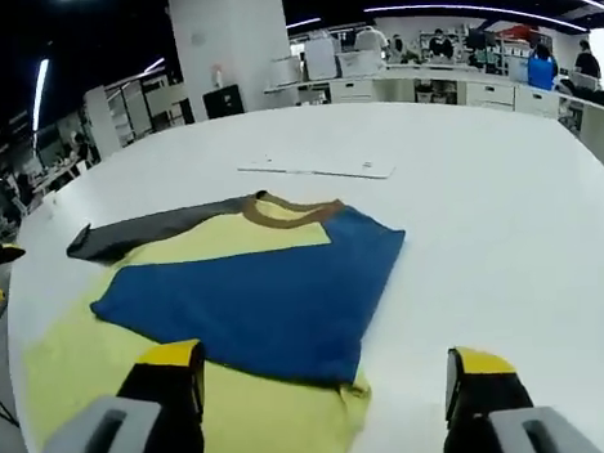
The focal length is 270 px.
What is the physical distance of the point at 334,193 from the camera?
0.364 metres

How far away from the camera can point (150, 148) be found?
1.091 meters

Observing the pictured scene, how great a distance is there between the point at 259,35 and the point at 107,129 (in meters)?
4.516

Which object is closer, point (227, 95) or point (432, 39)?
point (227, 95)

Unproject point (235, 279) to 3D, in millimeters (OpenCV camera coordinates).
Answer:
(-64, 51, 251)

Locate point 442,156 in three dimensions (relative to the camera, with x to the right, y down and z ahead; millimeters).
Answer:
(237, -119, 407)

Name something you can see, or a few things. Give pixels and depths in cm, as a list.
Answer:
- brown collar (294,210): 33.8 cm
- thin pale strip (317,167): 44.8 cm

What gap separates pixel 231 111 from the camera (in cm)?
252.2

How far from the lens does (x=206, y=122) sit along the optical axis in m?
1.251

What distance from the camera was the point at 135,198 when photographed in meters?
0.535

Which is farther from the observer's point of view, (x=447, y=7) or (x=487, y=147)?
(x=447, y=7)

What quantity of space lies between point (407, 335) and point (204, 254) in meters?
0.228

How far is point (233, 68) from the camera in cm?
241.5

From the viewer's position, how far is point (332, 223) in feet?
0.967

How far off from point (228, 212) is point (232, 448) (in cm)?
29.0

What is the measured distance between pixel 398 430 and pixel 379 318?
8.7 centimetres

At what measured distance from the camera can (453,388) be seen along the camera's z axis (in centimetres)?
7.5

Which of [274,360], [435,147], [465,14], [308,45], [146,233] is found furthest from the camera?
[465,14]
